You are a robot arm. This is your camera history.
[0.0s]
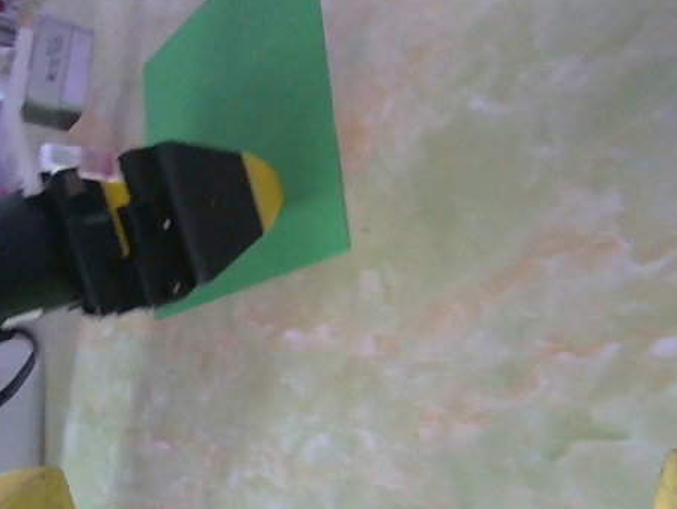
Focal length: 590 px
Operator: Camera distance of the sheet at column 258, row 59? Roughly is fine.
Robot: 34 cm
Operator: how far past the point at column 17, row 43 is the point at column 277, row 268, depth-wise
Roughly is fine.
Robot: 6 cm
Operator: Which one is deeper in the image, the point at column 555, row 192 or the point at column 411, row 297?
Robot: the point at column 411, row 297
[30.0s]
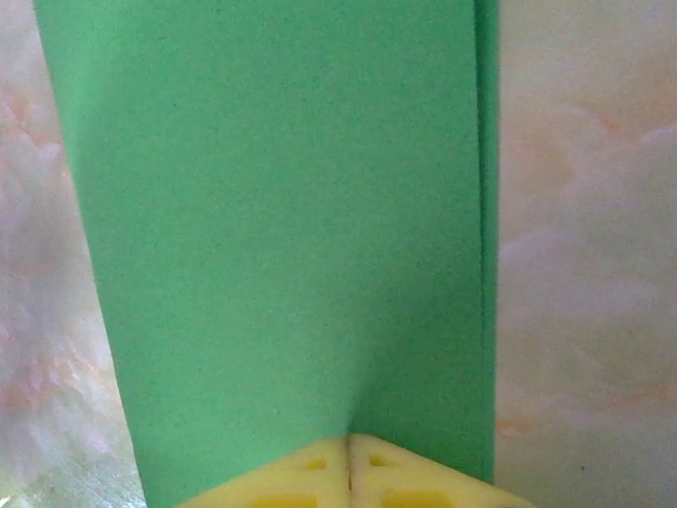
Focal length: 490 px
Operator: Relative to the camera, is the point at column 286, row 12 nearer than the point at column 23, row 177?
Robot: yes
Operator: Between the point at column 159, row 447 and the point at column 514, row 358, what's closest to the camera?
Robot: the point at column 514, row 358
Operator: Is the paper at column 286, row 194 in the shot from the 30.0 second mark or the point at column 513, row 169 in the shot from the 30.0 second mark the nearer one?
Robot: the point at column 513, row 169 in the shot from the 30.0 second mark
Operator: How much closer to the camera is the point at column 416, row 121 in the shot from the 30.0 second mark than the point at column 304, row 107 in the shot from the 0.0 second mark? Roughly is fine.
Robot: 23 cm
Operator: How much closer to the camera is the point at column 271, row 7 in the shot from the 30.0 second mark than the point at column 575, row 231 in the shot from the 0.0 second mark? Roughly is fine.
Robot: 11 cm
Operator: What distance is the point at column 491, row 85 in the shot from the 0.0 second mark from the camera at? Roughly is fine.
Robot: 22 cm
